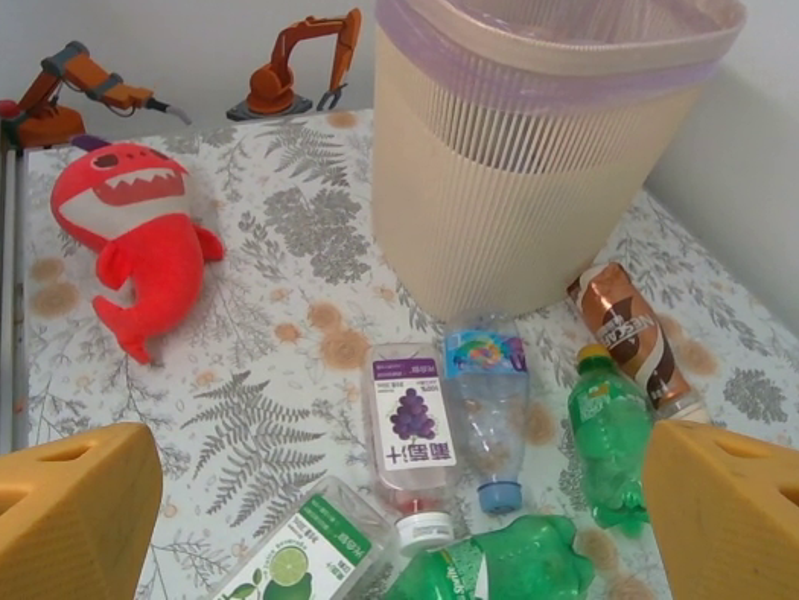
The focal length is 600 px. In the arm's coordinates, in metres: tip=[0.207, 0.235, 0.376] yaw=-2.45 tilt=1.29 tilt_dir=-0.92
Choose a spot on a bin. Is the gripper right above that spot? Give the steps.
Bin: at (550, 174)
Where the gripper would land: below the picture
Error right in the picture ≈ 0.136 m
Error up in the picture ≈ 0.310 m
Picture right, in the arm's axes = (cos(yaw), sin(yaw)) = (cos(-2.45), sin(-2.45)) = (-0.770, -0.638)
Picture up, in the arm's axes = (-sin(yaw), cos(yaw)) = (0.638, -0.770)
Move = error right × picture right + error up × picture up = 0.136 × (-0.770, -0.638) + 0.310 × (0.638, -0.770) = (0.093, -0.325) m
New position = tip + move = (0.207, 0.235) + (0.093, -0.325) = (0.300, -0.090) m
Distance to move = √(0.093² + (-0.325)²) = 0.338 m
Lined up (within 0.02 m)? 0.338 ≥ 0.02, so no
